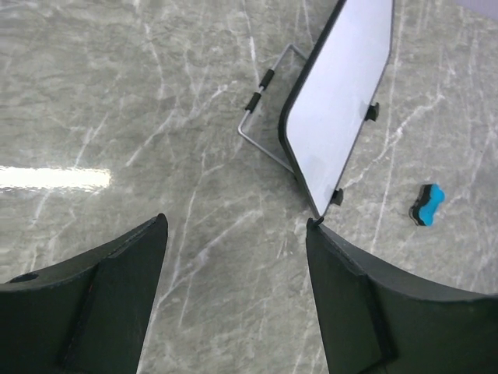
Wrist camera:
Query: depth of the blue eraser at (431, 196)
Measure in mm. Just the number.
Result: 501
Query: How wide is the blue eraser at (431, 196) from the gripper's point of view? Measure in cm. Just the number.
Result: 3.4
